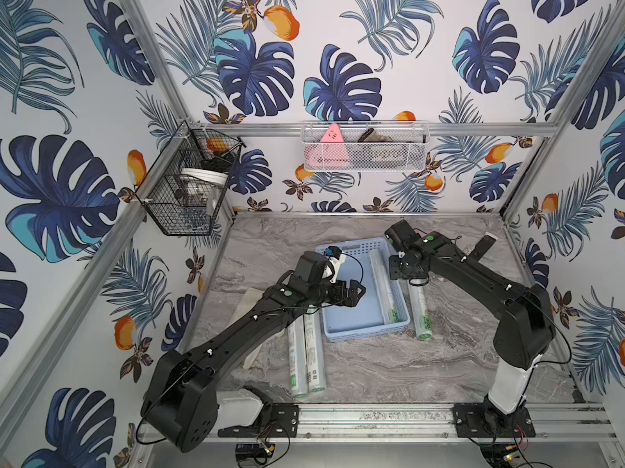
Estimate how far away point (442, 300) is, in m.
0.990
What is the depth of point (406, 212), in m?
1.296
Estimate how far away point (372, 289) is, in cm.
99.6
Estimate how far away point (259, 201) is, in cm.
123.5
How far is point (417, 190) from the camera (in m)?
1.199
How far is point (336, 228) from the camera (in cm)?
119.3
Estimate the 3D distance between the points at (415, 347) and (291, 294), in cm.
47.2
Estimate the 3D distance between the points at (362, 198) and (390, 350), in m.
0.626
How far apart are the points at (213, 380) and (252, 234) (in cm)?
82.0
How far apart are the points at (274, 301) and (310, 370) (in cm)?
33.0
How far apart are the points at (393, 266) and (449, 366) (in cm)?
34.6
